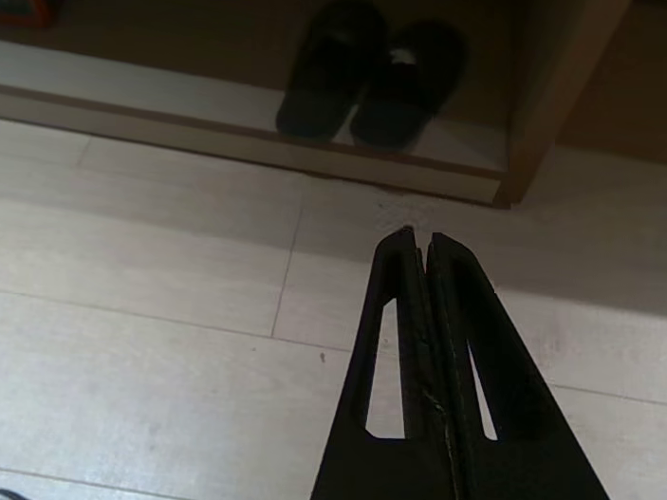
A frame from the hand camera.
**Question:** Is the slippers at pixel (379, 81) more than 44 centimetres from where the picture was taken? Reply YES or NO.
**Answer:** YES

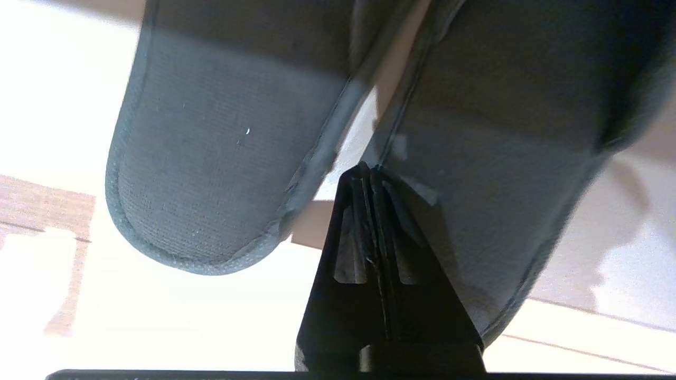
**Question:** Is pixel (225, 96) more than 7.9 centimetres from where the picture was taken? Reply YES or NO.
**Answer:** YES

